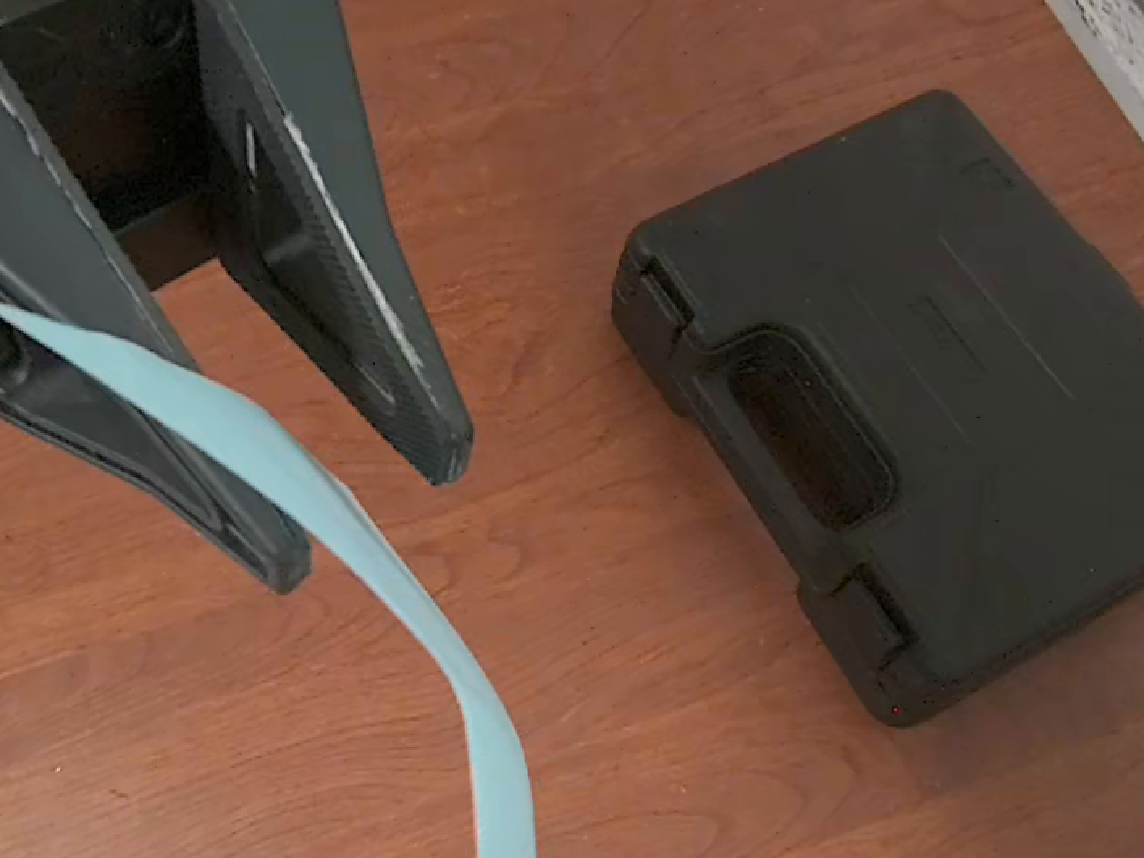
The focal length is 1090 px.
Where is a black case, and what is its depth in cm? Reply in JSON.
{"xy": [984, 451], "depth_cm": 44.0}
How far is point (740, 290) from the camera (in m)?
0.47
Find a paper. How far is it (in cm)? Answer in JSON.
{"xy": [167, 390], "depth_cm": 14.7}
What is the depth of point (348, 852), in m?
0.44
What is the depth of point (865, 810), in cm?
45.3
